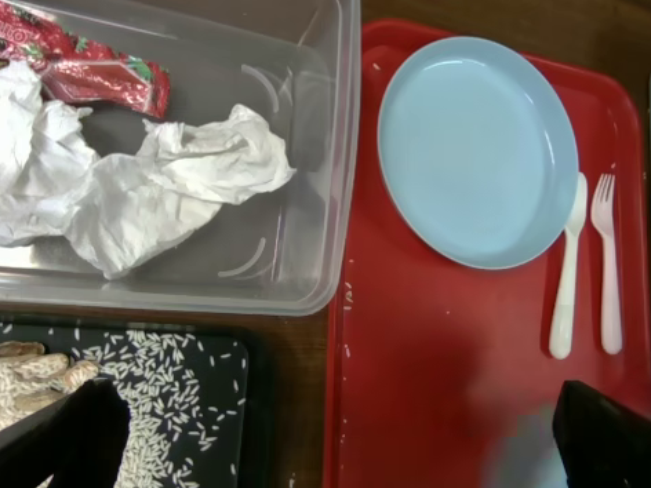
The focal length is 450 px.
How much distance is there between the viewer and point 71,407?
0.261 feet

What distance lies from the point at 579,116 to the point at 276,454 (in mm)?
385

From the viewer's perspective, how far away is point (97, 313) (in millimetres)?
270

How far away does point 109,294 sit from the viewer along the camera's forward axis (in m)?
0.186

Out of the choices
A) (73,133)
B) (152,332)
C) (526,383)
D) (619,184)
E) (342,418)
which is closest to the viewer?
(73,133)

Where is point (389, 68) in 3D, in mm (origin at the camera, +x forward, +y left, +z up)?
(347, -50, 137)

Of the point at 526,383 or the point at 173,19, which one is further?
the point at 526,383

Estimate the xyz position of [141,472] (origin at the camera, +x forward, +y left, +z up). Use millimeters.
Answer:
(268, 110, -136)

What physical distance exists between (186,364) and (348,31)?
0.709 feet

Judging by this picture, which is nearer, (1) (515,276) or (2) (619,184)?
(1) (515,276)

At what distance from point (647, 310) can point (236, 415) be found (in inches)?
14.22

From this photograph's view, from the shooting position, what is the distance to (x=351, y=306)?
12.52 inches

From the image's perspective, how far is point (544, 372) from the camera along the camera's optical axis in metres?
0.361

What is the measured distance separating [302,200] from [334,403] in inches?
5.51

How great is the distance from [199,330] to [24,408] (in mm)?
100

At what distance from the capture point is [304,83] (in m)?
0.313

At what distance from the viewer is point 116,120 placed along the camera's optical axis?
0.917ft

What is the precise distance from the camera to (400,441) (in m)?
0.318

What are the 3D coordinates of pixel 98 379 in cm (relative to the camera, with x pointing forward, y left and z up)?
(26.6, 13.3, -8.0)

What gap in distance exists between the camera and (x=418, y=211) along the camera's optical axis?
0.337m

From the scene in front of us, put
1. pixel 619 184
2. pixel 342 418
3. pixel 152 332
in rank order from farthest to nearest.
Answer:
1. pixel 619 184
2. pixel 342 418
3. pixel 152 332

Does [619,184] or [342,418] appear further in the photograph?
[619,184]

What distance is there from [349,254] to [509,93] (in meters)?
0.201
